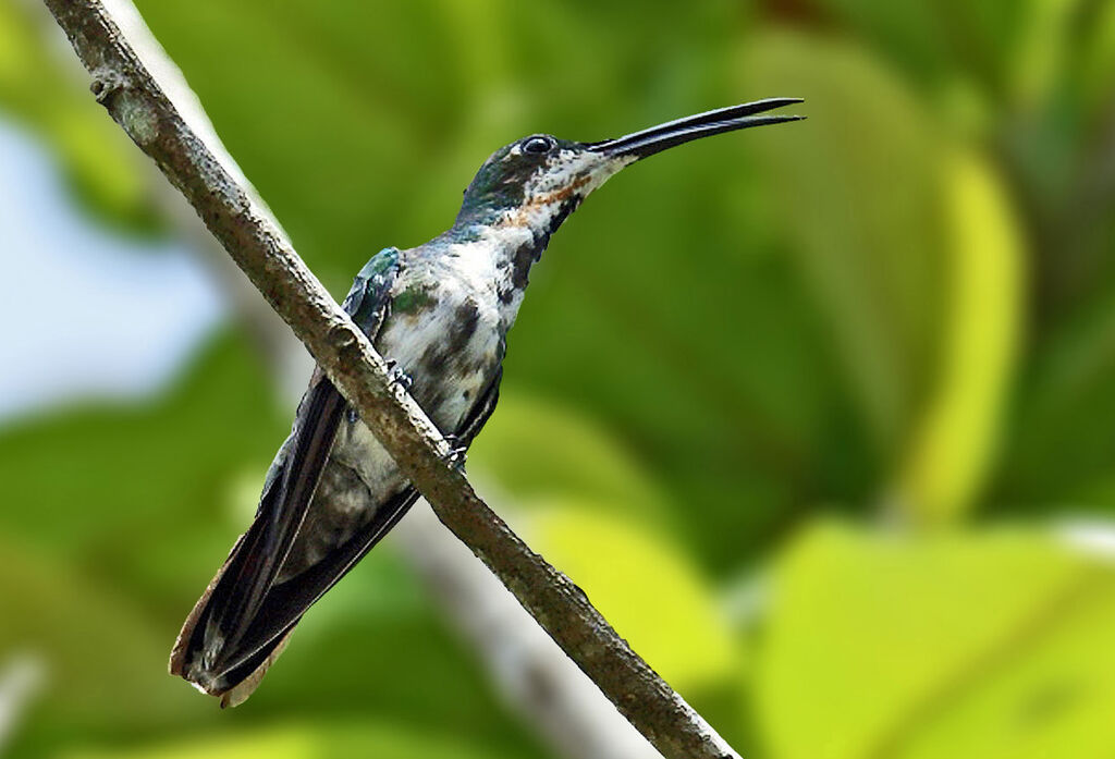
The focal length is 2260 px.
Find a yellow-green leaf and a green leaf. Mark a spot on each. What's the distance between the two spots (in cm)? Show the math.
Yellow-green leaf: at (967, 346), depth: about 39.7 cm
Green leaf: at (858, 212), depth: about 41.6 cm
Gap across the image: about 3.0 cm
Depth gap = 41.6 - 39.7 = 1.9 cm
Total distance = sqrt(gap across the image^2 + depth gap^2) = sqrt(3.0^2 + 1.9^2) = 3.6 cm
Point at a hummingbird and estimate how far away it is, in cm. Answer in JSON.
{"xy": [429, 362], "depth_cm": 24.2}
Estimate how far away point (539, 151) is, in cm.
25.5
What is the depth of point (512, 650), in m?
0.338
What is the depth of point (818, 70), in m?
0.398
